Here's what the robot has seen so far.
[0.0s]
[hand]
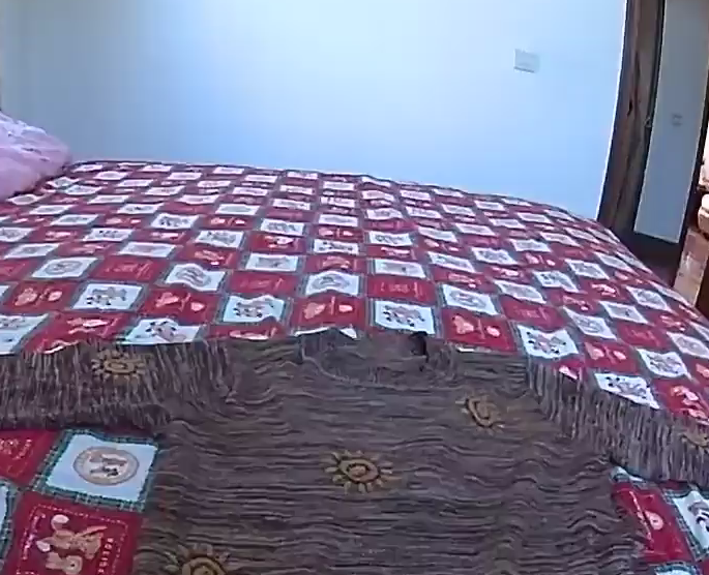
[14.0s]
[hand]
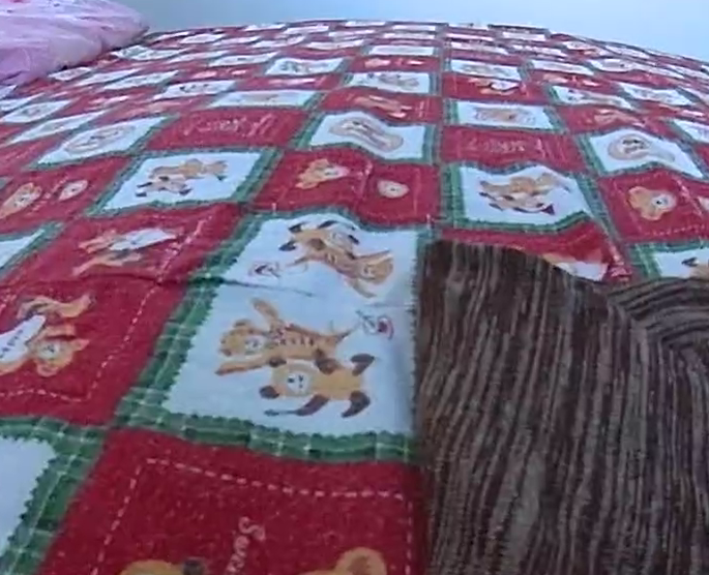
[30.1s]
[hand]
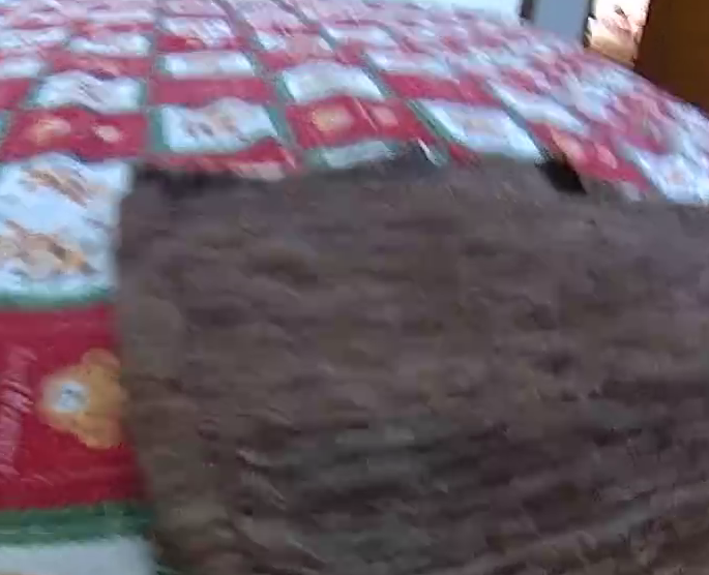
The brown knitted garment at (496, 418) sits 0.17 m from the camera.
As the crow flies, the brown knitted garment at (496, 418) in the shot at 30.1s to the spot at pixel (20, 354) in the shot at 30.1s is 0.15 m.
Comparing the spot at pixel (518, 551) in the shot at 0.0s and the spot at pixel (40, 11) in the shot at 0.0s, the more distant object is the spot at pixel (40, 11) in the shot at 0.0s.
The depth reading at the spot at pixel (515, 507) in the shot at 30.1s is 0.16 m.
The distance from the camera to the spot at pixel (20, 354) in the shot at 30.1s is 0.18 m.
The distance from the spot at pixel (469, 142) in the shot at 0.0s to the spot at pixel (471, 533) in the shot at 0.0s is 2.27 m.
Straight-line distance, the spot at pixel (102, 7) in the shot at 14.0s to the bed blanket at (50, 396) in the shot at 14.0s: 1.21 m.
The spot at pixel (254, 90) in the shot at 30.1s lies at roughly 0.48 m from the camera.
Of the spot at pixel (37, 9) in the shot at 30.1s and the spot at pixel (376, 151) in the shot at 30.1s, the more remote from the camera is the spot at pixel (37, 9) in the shot at 30.1s.
